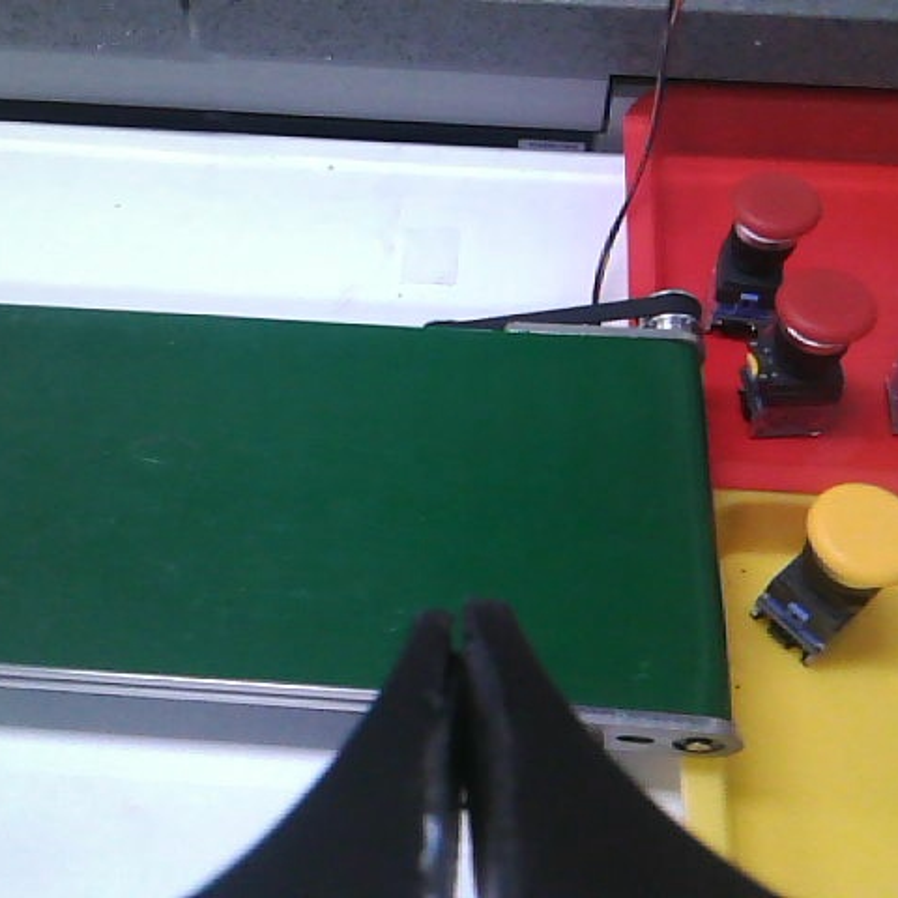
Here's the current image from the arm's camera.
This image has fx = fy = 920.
The spot occupied by the red button located at (x=777, y=204) is where the yellow tray located at (x=846, y=796) needs to end up; what move in the camera's left/right, up/down and forward/back directions gets it there? Report lengths in centimetres. Positive means left and down and forward. Answer in JSON. Answer: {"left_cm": 0.3, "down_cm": -22.7, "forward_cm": 6.0}
Is the width of the red button located at (x=777, y=204) smaller than 7 cm? Answer in JSON. Answer: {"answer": true}
Please state whether the yellow tray located at (x=846, y=796) is down or up from the yellow button located at (x=863, y=532) in the image frame. Answer in JSON. Answer: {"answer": "down"}
